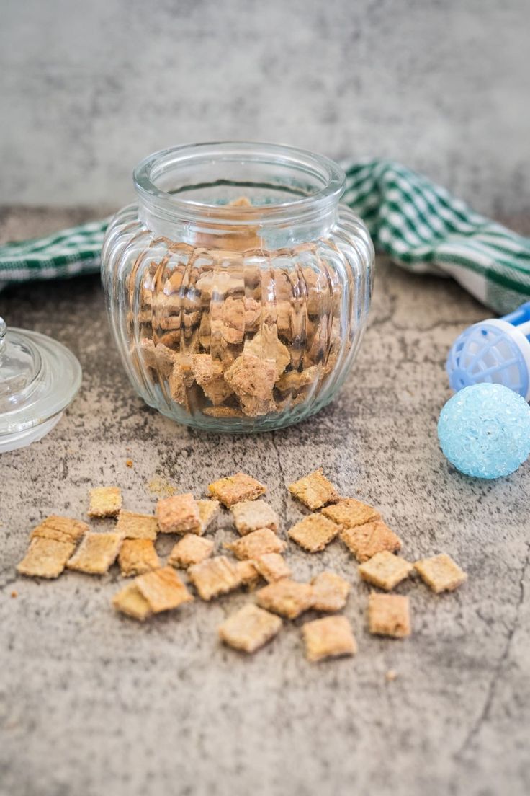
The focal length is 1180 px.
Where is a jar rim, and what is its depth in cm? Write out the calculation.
Position in the image: (239, 155)
Edge pixels: (135, 179), (344, 184)
Apparent size = √((344 − 135)² + (184 − 179)²) = 209 px
Physical size ≈ 10.1 cm
Distance from the camera = focal length × physical size / apparent size = 1180 × 10.1 / 209 = 57.0 cm
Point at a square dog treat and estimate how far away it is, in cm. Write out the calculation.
Position in the image: (250, 628)
Edge pixels: (219, 636), (281, 620)
Apparent size = √((281 − 219)² + (636 − 620)²) = 64 px
Physical size ≈ 2.5 cm
Distance from the camera = focal length × physical size / apparent size = 1180 × 2.5 / 64 = 46.1 cm
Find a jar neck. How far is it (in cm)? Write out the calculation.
Position in the image: (237, 194)
Edge pixels: (137, 192), (339, 197)
Apparent size = √((339 − 137)² + (197 − 192)²) = 202 px
Physical size ≈ 9.9 cm
Distance from the camera = focal length × physical size / apparent size = 1180 × 9.9 / 202 = 57.8 cm
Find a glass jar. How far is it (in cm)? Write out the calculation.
Position in the image: (237, 284)
Edge pixels: (235, 143), (240, 430)
Apparent size = √((240 − 235)² + (430 − 143)²) = 287 px
Physical size ≈ 13.3 cm
Distance from the camera = focal length × physical size / apparent size = 1180 × 13.3 / 287 = 54.7 cm
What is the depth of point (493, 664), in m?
0.46
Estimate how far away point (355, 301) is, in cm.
56.5
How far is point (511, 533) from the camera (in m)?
0.52
